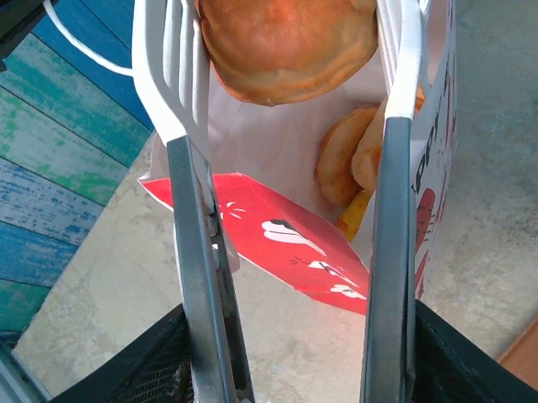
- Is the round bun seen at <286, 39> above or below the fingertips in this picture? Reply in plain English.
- The round bun seen at <286, 39> appears above the fingertips in the picture.
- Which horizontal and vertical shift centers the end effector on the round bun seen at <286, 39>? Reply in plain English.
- Jog 0.5 cm left and 6.3 cm up.
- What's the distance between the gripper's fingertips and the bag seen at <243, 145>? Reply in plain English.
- I estimate 17.4 cm.
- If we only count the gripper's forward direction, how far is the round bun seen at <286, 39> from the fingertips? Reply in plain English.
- Something like 6.8 cm.
